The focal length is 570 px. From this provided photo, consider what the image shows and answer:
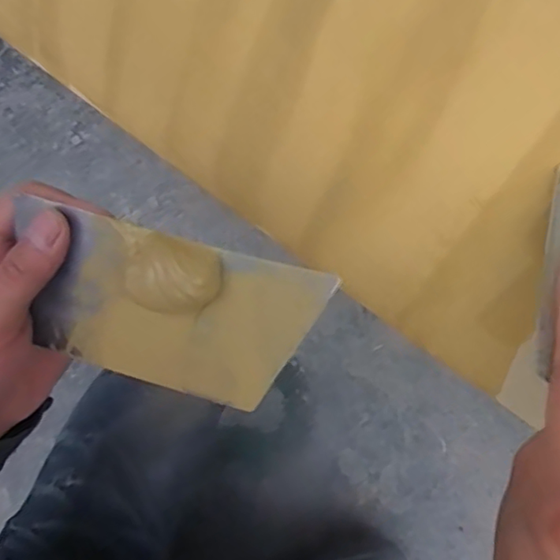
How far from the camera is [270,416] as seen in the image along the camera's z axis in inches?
37.39

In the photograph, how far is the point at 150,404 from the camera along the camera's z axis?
2.095 feet

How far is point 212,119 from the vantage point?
0.30 m

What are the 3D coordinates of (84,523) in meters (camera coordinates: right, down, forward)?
(-0.198, 0.247, 0.577)

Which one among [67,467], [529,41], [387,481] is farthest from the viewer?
[387,481]

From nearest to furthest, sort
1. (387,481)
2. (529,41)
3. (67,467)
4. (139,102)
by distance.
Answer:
(529,41) → (139,102) → (67,467) → (387,481)

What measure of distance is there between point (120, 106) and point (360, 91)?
164 mm

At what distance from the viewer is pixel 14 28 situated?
1.159ft

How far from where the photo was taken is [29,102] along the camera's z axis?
121.8 centimetres

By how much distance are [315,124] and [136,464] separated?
472 millimetres

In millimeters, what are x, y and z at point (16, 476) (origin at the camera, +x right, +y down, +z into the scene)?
(-416, 310, 898)

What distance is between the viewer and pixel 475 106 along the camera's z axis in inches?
8.41

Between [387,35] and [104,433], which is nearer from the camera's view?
[387,35]

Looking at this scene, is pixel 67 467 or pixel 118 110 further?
pixel 67 467

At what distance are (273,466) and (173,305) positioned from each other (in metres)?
0.74

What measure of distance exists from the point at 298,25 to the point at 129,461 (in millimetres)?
505

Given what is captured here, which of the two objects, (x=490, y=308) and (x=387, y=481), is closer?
(x=490, y=308)

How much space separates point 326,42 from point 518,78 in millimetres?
79

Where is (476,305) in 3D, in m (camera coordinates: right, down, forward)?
(0.092, 0.012, 0.266)

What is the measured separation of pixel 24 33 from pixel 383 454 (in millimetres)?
804

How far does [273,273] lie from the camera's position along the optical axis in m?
0.23

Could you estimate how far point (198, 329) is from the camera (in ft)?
0.81

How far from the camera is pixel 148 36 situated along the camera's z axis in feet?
0.94
